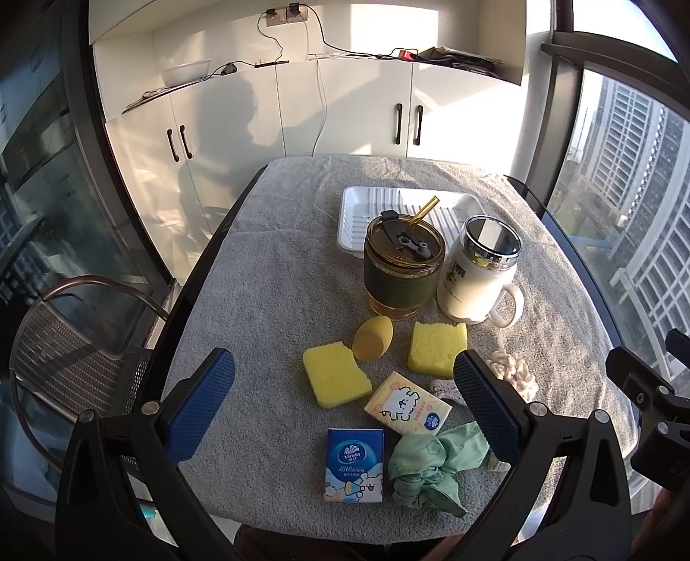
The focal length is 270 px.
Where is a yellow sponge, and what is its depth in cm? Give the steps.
Position in the image: (336, 380)
Opposite edges: (310, 382), (357, 365)
Apparent size = sqrt((357 - 310)^2 + (382 - 365)^2) = 50 px
Actual size: about 5.1 cm
Distance from the camera = focal length * actual size / apparent size = 270 * 5.1 / 50 = 27.5 cm
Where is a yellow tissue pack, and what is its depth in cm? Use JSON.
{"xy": [406, 408], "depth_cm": 22.8}
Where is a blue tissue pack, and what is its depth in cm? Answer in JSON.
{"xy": [353, 450], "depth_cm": 20.1}
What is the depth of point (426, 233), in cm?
28.7
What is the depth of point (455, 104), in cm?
61.2
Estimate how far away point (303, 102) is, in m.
0.64
